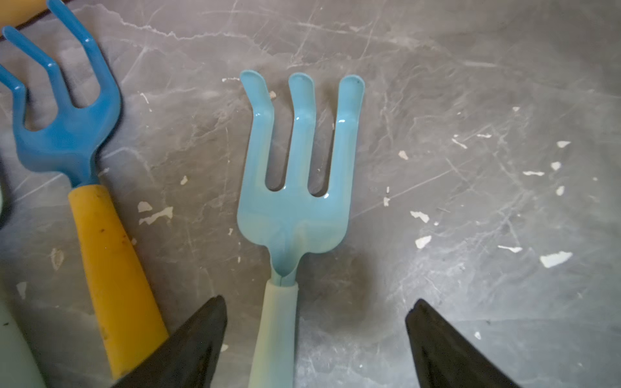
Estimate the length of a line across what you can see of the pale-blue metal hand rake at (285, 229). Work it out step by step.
Physical size ≈ 6.4 cm
Edges: (239, 228), (345, 231)
Apparent size = √((345 - 239)² + (231 - 228)²) = 106 px
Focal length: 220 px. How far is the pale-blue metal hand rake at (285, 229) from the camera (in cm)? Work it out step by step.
Distance = focal length × physical size / apparent size = 220 × 6.4 / 106 = 13.3 cm
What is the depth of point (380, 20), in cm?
13.9
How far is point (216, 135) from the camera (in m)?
0.14
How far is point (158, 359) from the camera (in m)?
0.06
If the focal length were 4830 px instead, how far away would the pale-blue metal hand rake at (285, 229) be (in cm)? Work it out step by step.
Distance = focal length × physical size / apparent size = 4830 × 6.4 / 106 = 291.6 cm
